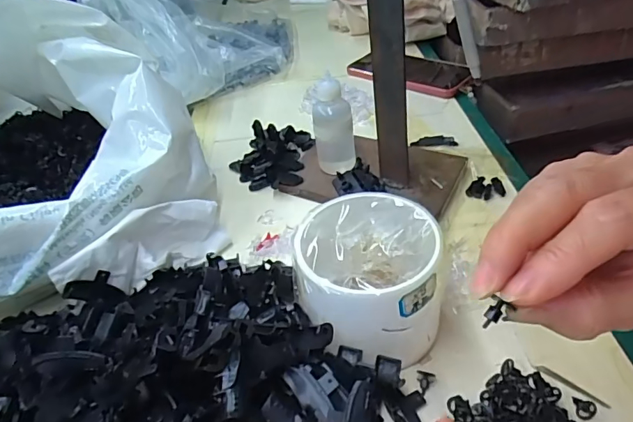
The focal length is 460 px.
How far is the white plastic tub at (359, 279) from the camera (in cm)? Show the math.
Edges: (371, 193), (371, 361)
Real span ≈ 10.4 cm
Span in pixels = 361 - 193 = 168 px
Depth = focal length * real span / span in pixels = 460 * 10.4 / 168 = 28.5 cm
